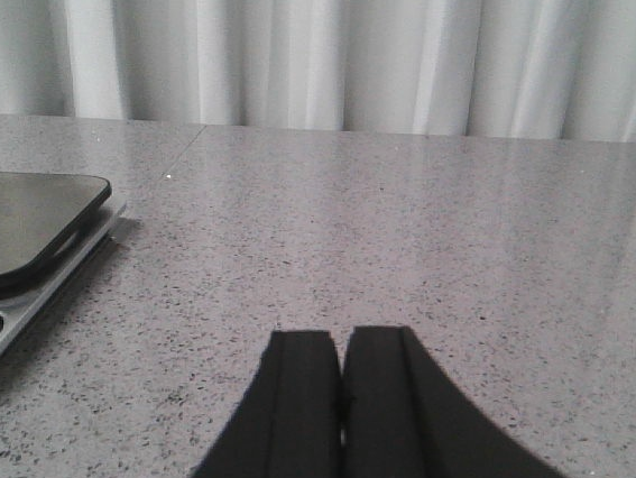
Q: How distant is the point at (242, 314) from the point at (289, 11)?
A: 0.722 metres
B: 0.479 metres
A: B
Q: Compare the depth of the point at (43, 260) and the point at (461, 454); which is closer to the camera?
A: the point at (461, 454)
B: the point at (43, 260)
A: A
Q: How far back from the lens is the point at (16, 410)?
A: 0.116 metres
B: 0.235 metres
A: B
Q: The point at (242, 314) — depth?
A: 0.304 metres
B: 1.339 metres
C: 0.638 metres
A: A
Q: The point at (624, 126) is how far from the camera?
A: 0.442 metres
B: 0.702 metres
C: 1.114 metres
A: B
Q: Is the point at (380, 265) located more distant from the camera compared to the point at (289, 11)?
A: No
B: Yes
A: A
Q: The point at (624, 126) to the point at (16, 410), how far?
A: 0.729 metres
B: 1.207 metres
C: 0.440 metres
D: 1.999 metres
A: A
